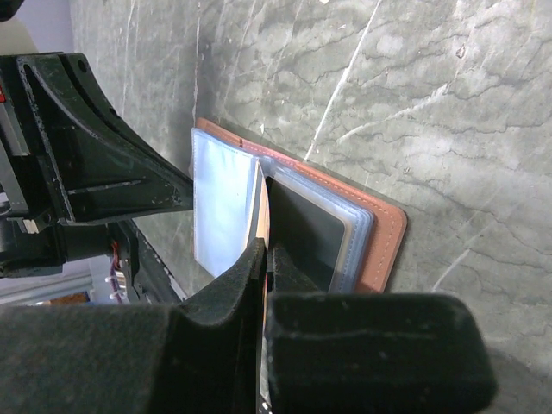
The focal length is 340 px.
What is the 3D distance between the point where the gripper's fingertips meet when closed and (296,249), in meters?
0.01

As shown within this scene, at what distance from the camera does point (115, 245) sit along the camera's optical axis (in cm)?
45.0

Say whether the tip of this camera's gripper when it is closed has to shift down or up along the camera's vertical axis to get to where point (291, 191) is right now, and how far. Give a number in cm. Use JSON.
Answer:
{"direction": "up", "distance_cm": 2.2}

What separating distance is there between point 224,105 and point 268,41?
5.3cm

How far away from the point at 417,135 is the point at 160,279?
1.018 feet

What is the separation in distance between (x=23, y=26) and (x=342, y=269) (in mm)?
224

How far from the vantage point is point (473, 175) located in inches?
3.89

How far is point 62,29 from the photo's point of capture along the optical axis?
1.919 ft

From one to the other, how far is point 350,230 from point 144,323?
101 millimetres

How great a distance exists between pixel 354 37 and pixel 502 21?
5.1cm

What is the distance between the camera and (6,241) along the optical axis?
369 mm

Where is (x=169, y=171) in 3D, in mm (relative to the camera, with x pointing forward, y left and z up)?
(220, 74, 22)

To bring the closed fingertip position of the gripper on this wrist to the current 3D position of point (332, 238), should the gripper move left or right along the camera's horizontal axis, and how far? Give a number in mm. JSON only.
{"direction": "right", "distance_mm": 23}

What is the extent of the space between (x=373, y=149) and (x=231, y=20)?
12.2 cm

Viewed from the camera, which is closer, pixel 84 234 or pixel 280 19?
pixel 280 19

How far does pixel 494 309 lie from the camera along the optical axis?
0.324 ft

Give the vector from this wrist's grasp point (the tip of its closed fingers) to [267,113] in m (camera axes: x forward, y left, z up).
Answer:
(0.024, 0.004, 0.063)

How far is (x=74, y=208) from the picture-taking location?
0.21m

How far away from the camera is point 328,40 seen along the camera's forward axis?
136mm

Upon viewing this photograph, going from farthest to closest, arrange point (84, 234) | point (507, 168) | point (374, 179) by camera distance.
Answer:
point (84, 234) → point (374, 179) → point (507, 168)

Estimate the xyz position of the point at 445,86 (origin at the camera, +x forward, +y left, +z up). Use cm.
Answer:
(10.2, -4.9, 3.6)

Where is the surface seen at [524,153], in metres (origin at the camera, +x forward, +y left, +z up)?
(0.088, -0.064, 0.013)

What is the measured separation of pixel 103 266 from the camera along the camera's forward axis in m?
0.61

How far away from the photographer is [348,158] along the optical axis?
0.14 metres

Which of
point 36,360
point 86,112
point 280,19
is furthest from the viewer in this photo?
point 86,112

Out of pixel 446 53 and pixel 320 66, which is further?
pixel 320 66

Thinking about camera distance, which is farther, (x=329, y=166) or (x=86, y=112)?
(x=86, y=112)
